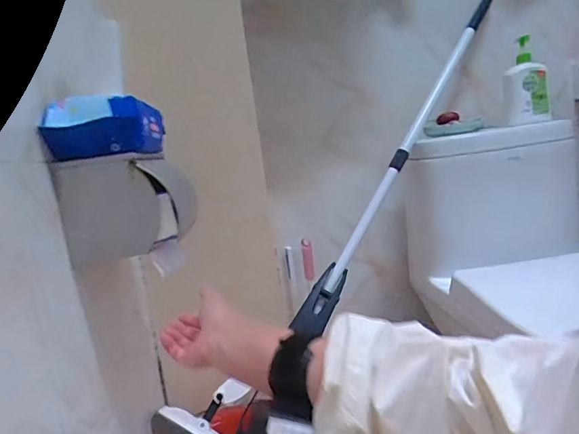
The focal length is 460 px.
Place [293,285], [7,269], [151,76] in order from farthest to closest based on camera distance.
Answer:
[293,285] > [151,76] > [7,269]

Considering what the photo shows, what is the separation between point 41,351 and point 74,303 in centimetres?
9.8

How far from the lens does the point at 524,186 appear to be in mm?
1097

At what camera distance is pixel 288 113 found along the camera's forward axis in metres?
1.161

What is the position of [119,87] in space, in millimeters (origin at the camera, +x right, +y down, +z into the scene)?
(-226, -173, 607)

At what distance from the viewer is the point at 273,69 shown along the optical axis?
105.0cm

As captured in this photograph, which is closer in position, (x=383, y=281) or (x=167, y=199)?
(x=167, y=199)

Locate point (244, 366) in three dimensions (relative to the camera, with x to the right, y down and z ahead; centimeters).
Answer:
(-4.0, 13.4, 40.9)

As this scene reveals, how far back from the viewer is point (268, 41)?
0.963 meters

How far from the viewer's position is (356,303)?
1.295 m

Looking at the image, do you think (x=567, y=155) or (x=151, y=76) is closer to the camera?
(x=151, y=76)

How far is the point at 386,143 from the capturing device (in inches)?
46.62

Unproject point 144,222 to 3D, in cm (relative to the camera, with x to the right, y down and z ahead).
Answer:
(-17.9, 0.7, 56.4)

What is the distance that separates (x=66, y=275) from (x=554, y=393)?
0.514 metres

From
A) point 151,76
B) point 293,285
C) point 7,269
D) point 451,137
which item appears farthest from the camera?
point 293,285

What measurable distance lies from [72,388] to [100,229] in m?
0.186

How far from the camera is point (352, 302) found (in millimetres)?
1291

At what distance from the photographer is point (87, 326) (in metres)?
0.581

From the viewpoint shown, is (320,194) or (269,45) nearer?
(269,45)

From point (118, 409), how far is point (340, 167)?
84.0 cm

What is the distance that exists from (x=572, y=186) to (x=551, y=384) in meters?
1.117

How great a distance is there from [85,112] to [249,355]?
1.131ft

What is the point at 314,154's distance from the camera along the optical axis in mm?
1265
